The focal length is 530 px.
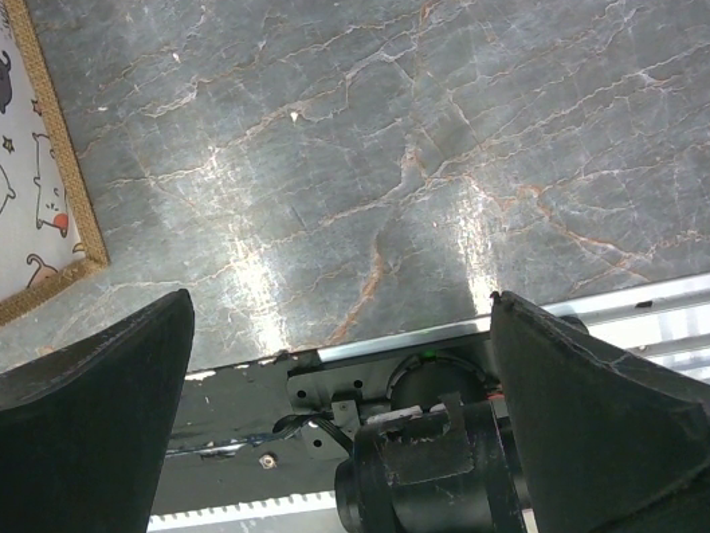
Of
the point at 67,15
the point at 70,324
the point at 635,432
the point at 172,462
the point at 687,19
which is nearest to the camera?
the point at 635,432

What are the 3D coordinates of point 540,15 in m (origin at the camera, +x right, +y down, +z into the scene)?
(0.102, -0.138, 0.283)

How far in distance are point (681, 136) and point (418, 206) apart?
15.3 cm

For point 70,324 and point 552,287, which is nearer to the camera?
point 552,287

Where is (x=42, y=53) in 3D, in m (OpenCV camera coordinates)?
(-0.194, -0.132, 0.314)

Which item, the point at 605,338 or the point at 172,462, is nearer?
the point at 605,338

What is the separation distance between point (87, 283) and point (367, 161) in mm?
212

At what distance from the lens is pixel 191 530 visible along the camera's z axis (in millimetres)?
417

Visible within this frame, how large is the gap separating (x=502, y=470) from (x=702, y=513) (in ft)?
0.533

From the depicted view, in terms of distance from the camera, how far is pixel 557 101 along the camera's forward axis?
0.972ft

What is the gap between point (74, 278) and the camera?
1.075 ft

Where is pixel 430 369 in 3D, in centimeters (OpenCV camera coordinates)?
(4.7, 6.4, 32.9)

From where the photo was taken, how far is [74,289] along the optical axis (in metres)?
0.363

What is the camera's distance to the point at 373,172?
1.047 ft

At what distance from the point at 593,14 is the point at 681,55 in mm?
53

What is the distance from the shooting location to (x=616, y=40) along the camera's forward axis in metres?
0.284

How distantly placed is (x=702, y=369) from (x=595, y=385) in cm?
31.7

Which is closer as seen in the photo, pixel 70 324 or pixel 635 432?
pixel 635 432

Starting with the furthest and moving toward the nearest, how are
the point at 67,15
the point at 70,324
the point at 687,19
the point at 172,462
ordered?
the point at 172,462
the point at 70,324
the point at 67,15
the point at 687,19

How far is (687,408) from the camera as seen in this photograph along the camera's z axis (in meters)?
0.068

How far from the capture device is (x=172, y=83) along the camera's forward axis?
31.4cm

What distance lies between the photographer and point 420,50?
295 millimetres

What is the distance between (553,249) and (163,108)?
0.256 m
